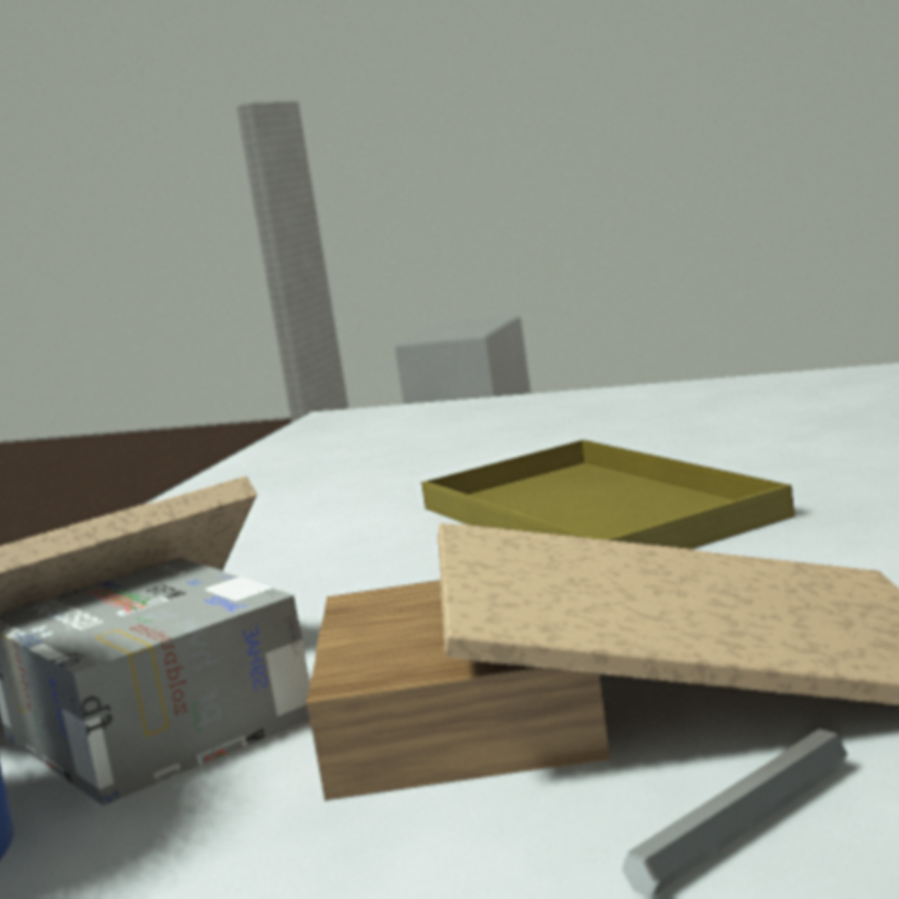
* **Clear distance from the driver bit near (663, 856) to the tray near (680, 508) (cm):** 14
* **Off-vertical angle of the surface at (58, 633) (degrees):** 90
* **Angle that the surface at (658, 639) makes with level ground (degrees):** 15
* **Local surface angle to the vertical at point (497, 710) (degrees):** 0
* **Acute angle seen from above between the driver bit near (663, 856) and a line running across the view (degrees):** 41
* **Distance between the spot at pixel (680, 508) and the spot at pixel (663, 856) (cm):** 25
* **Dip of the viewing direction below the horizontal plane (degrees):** 12
